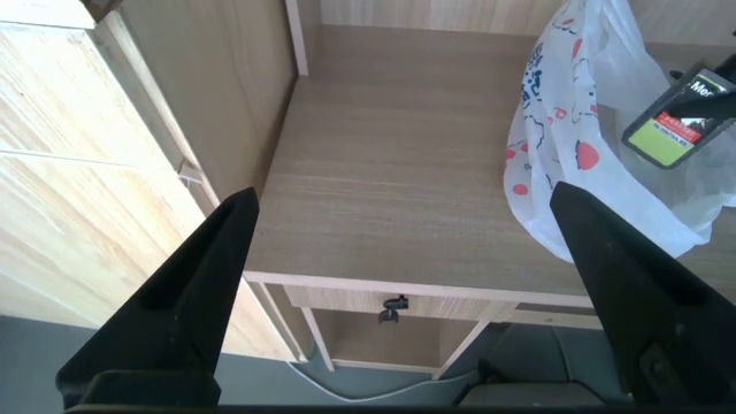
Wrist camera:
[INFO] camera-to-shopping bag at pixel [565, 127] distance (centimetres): 38.0
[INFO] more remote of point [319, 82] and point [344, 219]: point [319, 82]
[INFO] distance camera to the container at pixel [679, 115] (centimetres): 37.6
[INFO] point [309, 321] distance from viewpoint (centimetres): 63.1
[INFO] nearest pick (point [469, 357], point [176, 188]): point [176, 188]
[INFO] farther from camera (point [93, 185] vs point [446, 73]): point [446, 73]
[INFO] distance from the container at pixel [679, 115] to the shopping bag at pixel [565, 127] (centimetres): 11.2
